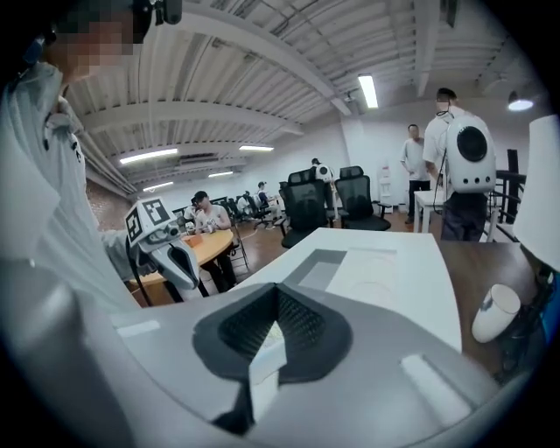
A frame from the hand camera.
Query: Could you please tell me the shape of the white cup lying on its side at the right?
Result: The white cup is roughly cylindrical.
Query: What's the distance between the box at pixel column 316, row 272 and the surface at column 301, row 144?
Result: It comes to 15.0ft.
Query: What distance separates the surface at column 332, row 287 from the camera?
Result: Close to 0.8ft.
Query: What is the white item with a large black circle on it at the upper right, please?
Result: A backpack worn by a person
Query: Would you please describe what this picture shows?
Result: A wide-angle view of a bright indoor workspace shows a gripper in the foreground, tables, black chairs and several people, some of them wearing white backpacks.
